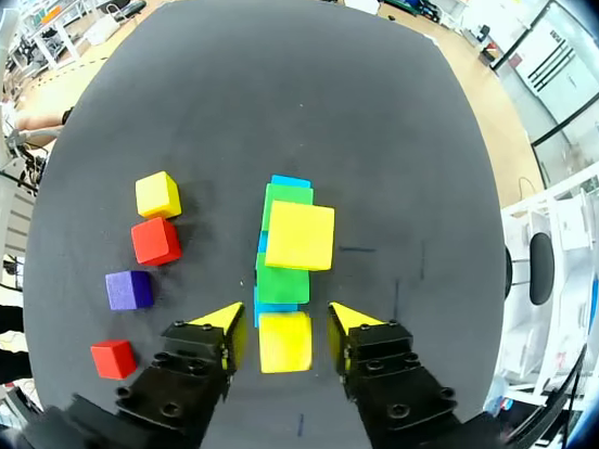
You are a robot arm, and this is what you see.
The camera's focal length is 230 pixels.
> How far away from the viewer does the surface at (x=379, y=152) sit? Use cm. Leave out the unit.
23.0
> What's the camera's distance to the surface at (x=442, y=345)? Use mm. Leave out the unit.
191
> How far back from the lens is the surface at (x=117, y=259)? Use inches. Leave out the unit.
6.4
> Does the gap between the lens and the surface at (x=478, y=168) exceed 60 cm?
No
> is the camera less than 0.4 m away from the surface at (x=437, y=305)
Yes
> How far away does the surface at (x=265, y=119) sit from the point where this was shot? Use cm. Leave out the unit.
21.8
